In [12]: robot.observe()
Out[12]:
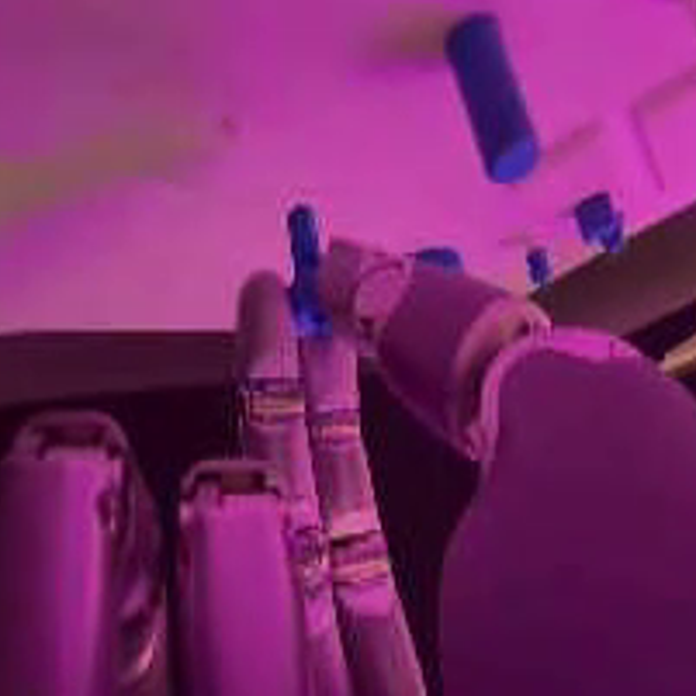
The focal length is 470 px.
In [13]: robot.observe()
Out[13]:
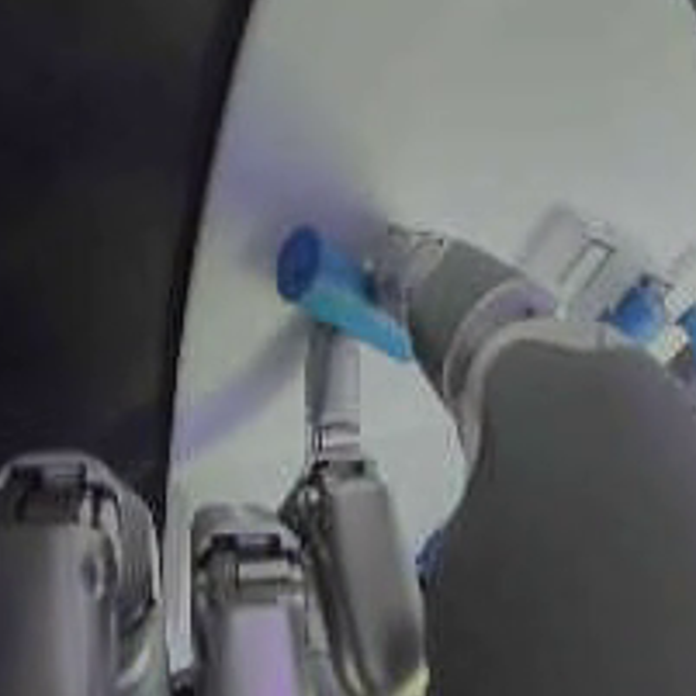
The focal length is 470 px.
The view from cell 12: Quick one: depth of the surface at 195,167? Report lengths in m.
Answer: 0.156 m
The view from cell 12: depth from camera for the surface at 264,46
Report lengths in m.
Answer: 0.125 m
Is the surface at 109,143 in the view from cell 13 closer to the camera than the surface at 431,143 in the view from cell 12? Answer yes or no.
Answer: Yes
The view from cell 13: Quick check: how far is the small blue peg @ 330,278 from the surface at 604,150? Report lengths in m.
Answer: 0.095 m
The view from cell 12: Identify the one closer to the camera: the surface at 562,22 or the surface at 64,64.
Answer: The surface at 64,64
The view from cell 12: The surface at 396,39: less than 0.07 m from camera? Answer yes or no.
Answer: No
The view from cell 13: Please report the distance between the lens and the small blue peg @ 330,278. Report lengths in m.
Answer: 0.109 m
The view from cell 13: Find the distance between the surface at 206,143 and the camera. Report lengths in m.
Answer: 0.089 m
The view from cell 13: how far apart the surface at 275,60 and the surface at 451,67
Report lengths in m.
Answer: 0.039 m
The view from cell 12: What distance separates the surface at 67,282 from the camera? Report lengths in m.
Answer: 0.180 m
